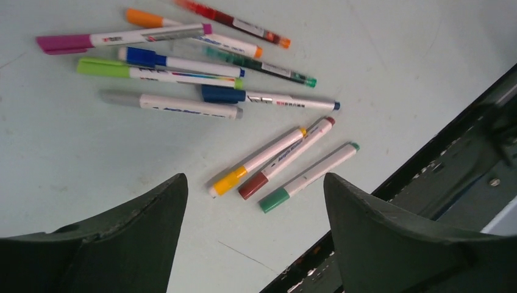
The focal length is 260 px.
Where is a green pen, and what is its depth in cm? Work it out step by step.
Location: (228, 57)
Endpoints: (204, 50), (315, 82)
Size in the image = sqrt((315 - 204)**2 + (82 - 50)**2) = 116 px
Actual size ~ 11.3 cm
Distance from the camera = focal length * actual size / size in the image = 260 * 11.3 / 116 = 25.3 cm
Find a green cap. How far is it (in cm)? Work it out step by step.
Location: (278, 196)
Endpoints: (261, 208), (286, 191)
Size in the image = sqrt((286 - 261)**2 + (208 - 191)**2) = 30 px
Actual size ~ 3.1 cm
Distance from the camera = focal length * actual size / size in the image = 260 * 3.1 / 30 = 26.9 cm
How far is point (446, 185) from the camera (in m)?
0.316
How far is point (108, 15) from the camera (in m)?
0.228
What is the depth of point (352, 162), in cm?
29.0
